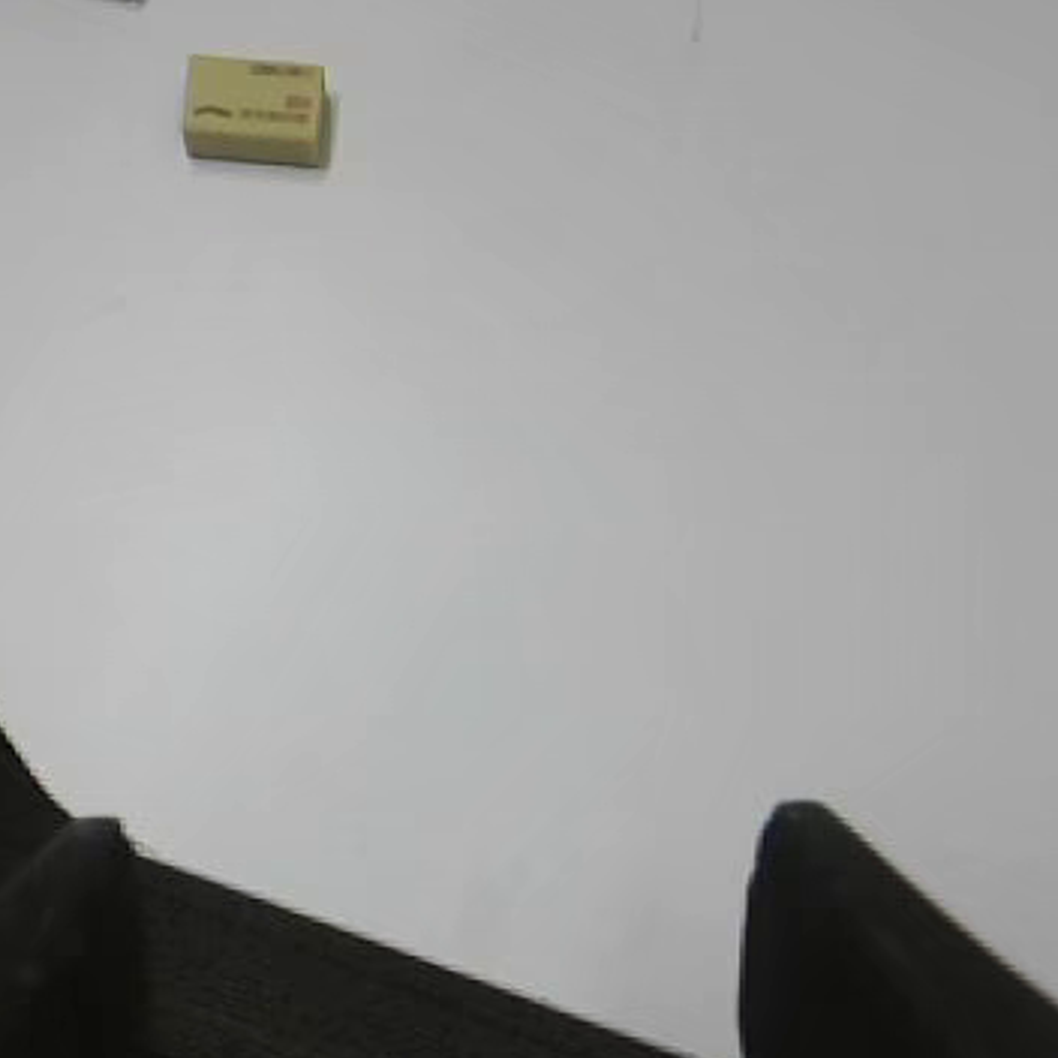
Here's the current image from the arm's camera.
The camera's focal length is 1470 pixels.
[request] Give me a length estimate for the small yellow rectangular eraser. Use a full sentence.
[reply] The true length of the small yellow rectangular eraser, not its pixel size, is 32 mm.
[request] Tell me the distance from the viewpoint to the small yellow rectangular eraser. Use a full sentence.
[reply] The camera is separated from the small yellow rectangular eraser by 343 mm.
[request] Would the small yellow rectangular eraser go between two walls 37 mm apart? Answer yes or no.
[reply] yes
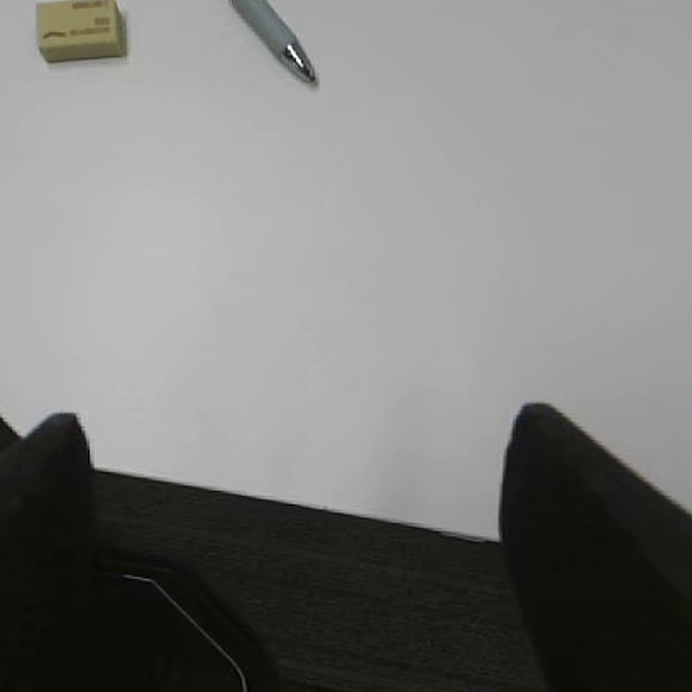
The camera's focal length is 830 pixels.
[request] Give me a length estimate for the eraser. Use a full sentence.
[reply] The true length of the eraser, not its pixel size, is 33 mm.
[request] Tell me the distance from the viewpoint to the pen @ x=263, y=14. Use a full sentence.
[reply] The camera is separated from the pen @ x=263, y=14 by 336 mm.
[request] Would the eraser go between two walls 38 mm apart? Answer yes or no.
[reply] yes
